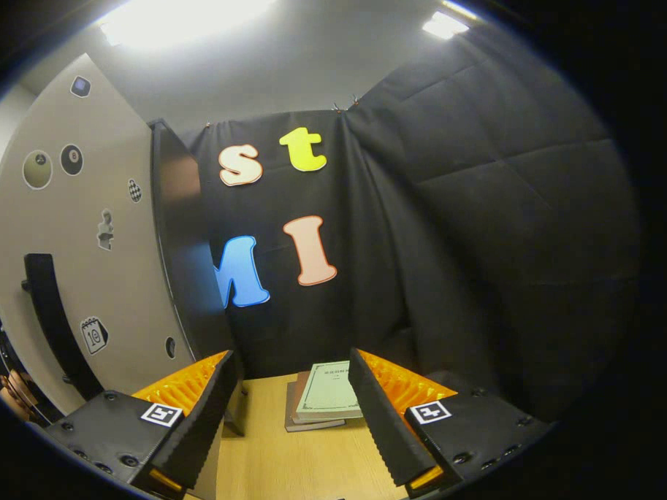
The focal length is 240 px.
Is the point at [188, 207] nearer to the camera than the point at [365, 317], or the other way round? Format: JSON
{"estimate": "point at [188, 207]"}
How far would I have to move to get from the point at [365, 317] to the point at [329, 317] in a straight line? I need it in mm. Format: JSON
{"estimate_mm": 138}
Need the closer of the point at [169, 285] and the point at [342, 152] to the camera. Format: JSON
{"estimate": "point at [169, 285]"}
Give the depth of the point at [329, 317] relative to the camera. I need it in mm. Format: JSON
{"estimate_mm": 840}
depth of the point at [241, 177]
I need it in mm. Format: JSON
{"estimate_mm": 841}
I'd like the distance from the camera to the point at [137, 379]. I need it in mm. Format: JSON
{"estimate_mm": 155}
Can you measure the point at [241, 177] to the point at [169, 285]? I need it in mm. Format: JSON
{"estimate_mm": 674}
